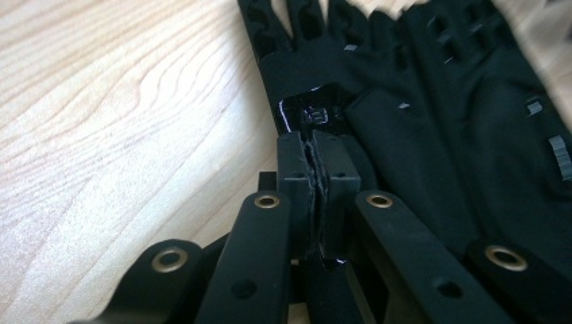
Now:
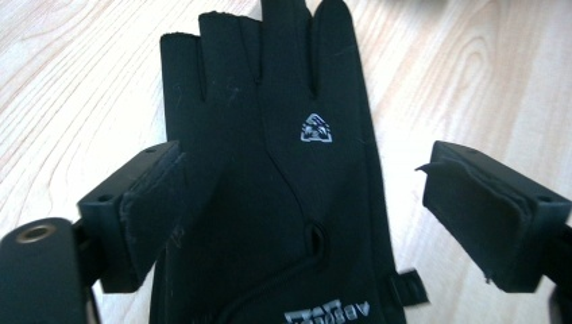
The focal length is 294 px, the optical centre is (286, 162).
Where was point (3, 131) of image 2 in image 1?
[107, 16]
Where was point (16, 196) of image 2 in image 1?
[102, 81]
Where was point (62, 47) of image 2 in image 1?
out of view
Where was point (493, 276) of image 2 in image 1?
on the gripper
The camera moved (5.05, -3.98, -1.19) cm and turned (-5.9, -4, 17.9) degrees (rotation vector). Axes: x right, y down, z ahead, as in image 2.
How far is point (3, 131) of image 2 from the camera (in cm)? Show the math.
Same point in image 1: (107, 16)
Lens distortion: small
Without the rotation = (107, 16) rotated by (5.9, 4, -17.9) degrees = (86, 45)
Parallax in y = 45 - 131 = -86 px
Pixels from centre = 45 - 162 = -117 px
Depth = (focal length · move down - pixels from centre · move ahead) / parallax = (294 · (-3.98) - (-117) · (-1.19)) / (-86) = (-1170.12 - 139.23) / (-86) = -1309.35 / (-86) = 15.2 cm
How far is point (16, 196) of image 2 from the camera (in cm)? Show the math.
Same point in image 1: (102, 81)
Lens distortion: small
Without the rotation = (102, 81) rotated by (5.9, 4, -17.9) degrees = (105, 109)
Parallax in x = 105 - 16 = 89 px
Pixels from centre = 105 - 286 = -181 px
Depth = (focal length · move right - pixels from centre · move ahead) / parallax = (294 · 5.05 - (-181) · (-1.19)) / 89 = (1484.7 - 215.39) / 89 = 1269.31 / 89 = 14.3 cm
